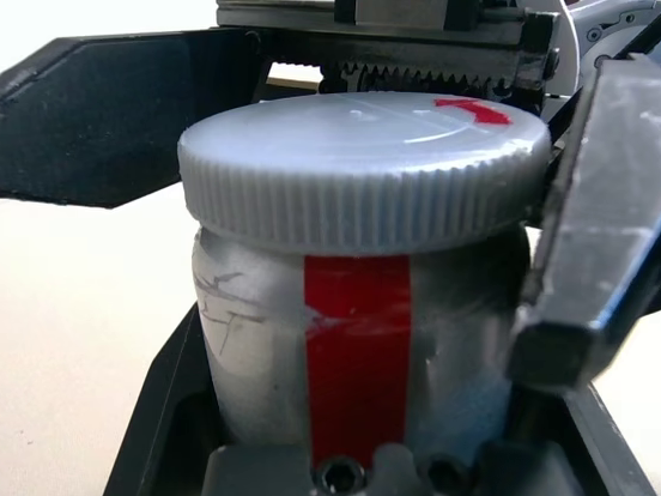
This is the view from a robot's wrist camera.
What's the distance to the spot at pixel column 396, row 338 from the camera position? approx. 0.063 m
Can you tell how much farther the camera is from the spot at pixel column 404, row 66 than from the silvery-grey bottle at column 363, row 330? approx. 0.051 m
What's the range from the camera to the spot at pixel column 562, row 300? approx. 0.051 m
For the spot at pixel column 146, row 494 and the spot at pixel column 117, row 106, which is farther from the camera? the spot at pixel column 117, row 106
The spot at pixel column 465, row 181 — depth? approx. 0.058 m
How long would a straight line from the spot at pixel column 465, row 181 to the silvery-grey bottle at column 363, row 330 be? approx. 0.023 m
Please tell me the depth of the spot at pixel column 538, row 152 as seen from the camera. approx. 0.065 m
